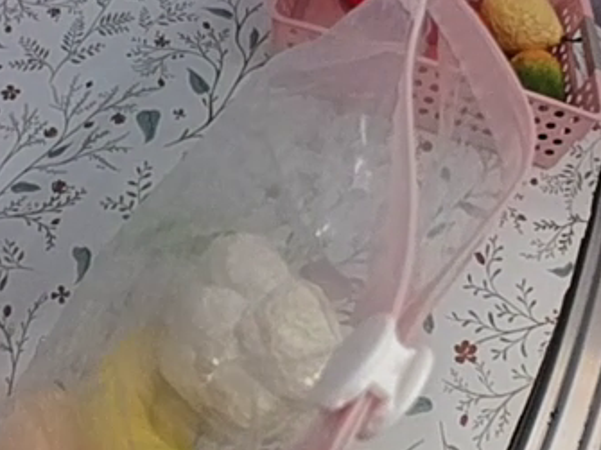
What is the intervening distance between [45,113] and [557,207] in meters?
0.436

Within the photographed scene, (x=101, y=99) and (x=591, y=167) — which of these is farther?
(x=591, y=167)

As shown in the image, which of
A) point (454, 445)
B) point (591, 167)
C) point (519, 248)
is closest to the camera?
point (454, 445)

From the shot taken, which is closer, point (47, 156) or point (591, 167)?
point (47, 156)

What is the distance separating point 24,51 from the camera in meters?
0.490

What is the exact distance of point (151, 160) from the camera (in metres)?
0.454

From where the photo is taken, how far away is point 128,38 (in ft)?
1.692

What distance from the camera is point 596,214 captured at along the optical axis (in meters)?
0.504

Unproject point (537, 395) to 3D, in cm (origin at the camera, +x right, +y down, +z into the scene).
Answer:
(17.2, 12.4, 41.2)

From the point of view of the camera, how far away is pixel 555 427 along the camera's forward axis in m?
0.397

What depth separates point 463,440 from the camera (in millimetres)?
383

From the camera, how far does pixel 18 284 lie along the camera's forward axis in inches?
15.13

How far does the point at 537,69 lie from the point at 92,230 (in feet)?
1.299

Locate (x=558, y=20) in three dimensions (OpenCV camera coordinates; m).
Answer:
(0.256, -0.194, 0.540)

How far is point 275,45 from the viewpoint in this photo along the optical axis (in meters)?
0.469

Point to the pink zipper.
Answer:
[408,147]

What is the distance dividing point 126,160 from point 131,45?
12.7 centimetres

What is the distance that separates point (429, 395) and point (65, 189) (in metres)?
0.297
